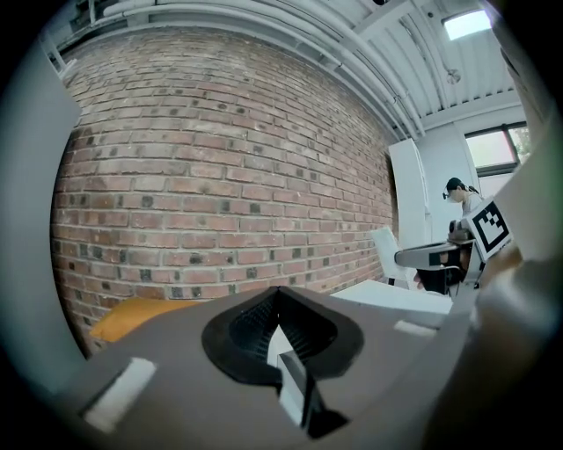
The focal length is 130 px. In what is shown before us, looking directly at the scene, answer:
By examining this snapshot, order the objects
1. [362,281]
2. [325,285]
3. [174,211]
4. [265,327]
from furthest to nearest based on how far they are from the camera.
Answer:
[362,281], [325,285], [174,211], [265,327]

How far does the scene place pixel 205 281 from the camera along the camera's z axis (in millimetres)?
389

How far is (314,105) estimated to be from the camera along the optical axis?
25.73 inches

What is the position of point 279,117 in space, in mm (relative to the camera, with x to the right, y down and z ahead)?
(2, -508, 536)

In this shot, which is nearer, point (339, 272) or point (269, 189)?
point (269, 189)

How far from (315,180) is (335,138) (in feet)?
1.273

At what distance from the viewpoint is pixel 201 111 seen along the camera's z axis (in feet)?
1.252

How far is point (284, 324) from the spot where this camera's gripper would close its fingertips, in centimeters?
3.5

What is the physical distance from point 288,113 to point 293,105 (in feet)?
0.322

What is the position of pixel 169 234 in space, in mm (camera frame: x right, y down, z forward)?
(-341, 34, 346)

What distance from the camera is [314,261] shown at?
1.951 feet

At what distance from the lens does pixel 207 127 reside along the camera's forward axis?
15.57 inches

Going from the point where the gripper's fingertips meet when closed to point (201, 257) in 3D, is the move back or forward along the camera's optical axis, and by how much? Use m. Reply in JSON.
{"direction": "forward", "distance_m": 0.280}

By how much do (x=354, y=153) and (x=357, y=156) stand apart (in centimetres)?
3.6

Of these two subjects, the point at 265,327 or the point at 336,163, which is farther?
the point at 336,163

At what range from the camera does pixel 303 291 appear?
9.8 cm

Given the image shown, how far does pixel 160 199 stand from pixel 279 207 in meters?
0.418

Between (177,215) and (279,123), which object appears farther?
(279,123)

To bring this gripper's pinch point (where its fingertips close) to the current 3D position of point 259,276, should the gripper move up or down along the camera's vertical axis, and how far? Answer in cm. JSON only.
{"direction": "down", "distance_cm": 14.6}

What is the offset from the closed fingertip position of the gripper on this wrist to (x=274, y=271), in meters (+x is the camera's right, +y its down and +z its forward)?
(-0.027, 0.135, 0.392)

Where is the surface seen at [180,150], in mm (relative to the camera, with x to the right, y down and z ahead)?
(-334, -248, 359)

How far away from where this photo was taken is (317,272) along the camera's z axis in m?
0.601

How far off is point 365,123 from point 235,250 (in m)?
1.558

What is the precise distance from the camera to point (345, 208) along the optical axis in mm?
710

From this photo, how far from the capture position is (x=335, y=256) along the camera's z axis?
66.2 cm

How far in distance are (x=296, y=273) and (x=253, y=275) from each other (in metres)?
0.187

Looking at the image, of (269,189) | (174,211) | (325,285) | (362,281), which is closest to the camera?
(174,211)
